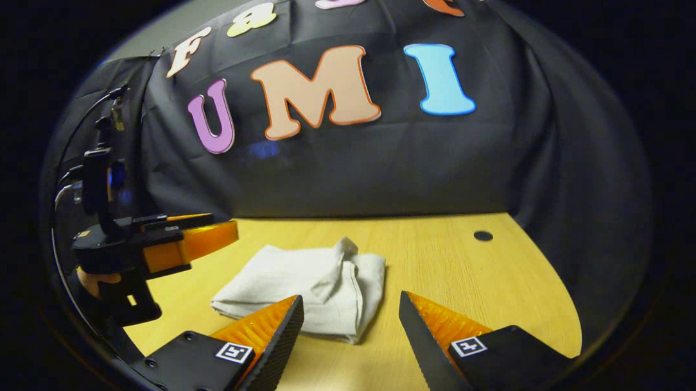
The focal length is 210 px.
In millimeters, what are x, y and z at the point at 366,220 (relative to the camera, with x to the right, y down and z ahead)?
(58, 91, 648)

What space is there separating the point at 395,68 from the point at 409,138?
0.22 metres

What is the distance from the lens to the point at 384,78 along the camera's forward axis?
44.3cm

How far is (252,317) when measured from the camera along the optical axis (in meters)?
0.10

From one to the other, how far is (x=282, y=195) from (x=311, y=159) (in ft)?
0.64

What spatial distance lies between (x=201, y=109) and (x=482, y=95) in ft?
2.87

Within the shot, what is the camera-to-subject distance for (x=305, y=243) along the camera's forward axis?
561 mm

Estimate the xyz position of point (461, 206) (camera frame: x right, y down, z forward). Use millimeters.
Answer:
(347, 30, 563)

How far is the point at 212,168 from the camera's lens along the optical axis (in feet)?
2.22

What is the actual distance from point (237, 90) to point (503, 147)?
2.628 feet

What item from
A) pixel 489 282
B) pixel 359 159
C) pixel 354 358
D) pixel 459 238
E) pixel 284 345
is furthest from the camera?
pixel 359 159

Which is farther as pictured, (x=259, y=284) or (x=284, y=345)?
(x=259, y=284)

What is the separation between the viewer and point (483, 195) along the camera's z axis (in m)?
0.53

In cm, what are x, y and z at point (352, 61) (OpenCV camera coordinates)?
(1.1, -40.0, 43.1)

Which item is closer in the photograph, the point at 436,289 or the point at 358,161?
the point at 436,289

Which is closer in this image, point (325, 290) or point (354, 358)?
point (354, 358)

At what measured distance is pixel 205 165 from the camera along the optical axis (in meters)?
0.67

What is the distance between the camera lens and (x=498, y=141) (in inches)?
17.29

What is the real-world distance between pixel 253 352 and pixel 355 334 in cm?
22.1

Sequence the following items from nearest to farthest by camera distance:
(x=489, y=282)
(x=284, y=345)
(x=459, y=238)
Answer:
(x=284, y=345) → (x=489, y=282) → (x=459, y=238)

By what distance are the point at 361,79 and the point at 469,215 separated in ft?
1.78

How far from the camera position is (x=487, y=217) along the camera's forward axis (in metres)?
0.53

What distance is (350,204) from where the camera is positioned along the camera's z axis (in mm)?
651
